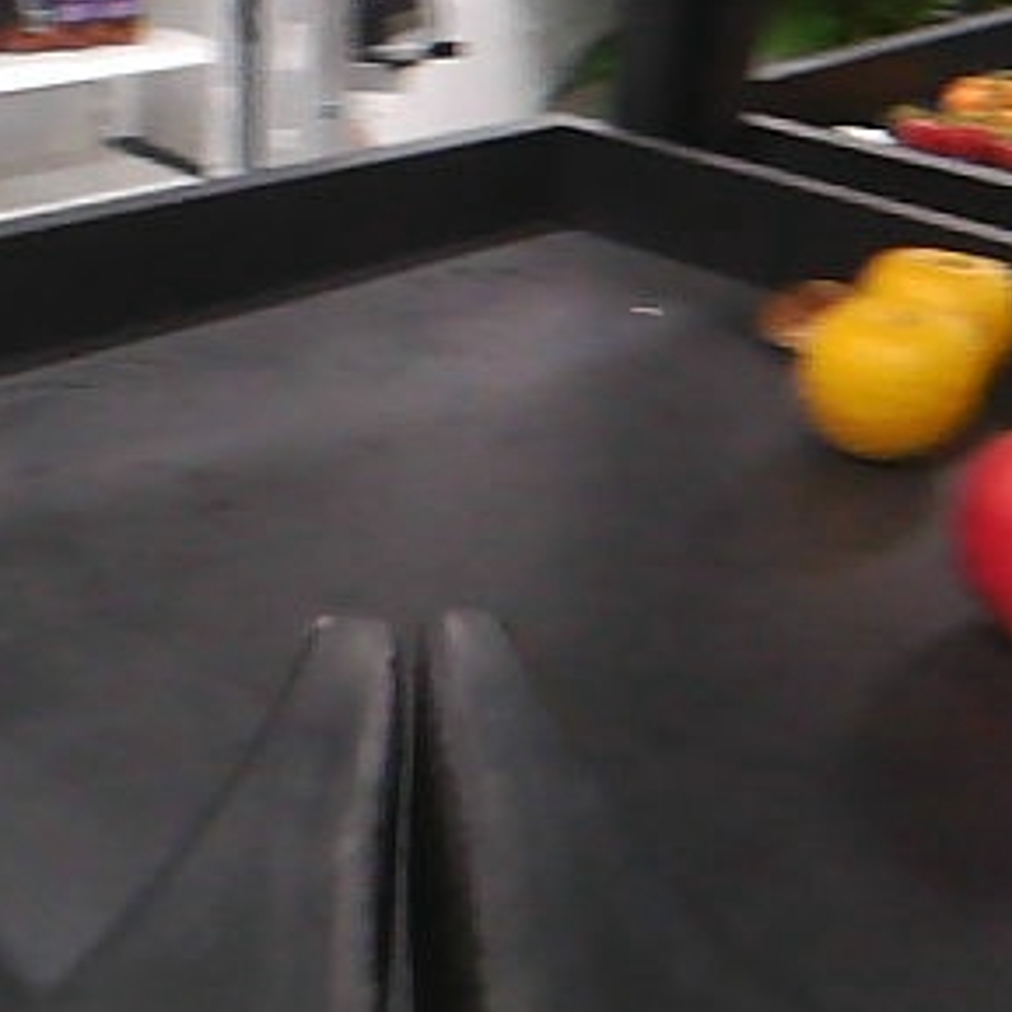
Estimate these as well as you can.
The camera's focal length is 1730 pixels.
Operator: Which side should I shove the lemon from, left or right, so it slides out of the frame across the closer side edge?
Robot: left
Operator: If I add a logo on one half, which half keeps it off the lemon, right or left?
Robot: left
